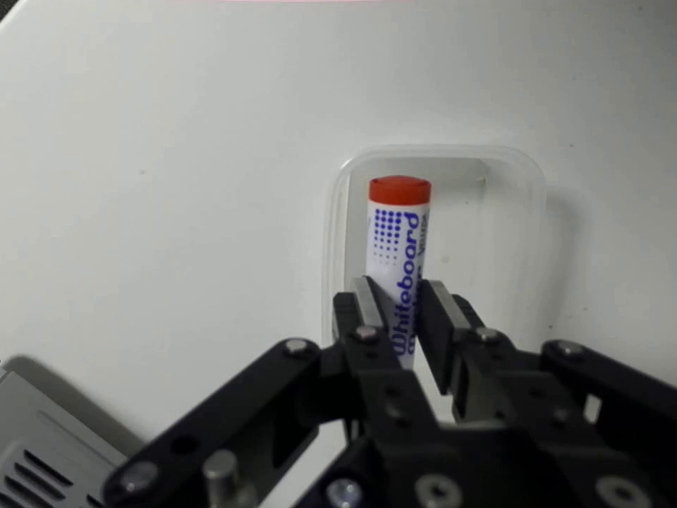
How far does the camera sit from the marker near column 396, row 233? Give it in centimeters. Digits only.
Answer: 16.3
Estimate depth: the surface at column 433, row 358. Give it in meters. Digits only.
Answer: 0.152
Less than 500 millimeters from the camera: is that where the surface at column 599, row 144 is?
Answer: Yes.
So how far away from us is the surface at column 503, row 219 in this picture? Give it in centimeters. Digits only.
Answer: 32.6
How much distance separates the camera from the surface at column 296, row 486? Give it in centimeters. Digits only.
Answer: 40.8
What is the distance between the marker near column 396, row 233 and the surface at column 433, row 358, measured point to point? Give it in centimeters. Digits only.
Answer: 4.0
